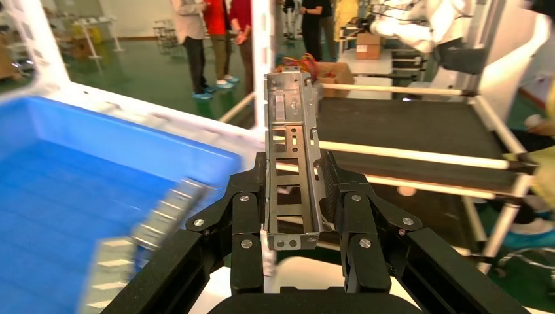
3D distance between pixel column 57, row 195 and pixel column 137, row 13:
6341 mm
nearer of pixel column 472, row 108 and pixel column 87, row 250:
pixel column 87, row 250
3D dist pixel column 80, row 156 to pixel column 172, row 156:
145 mm
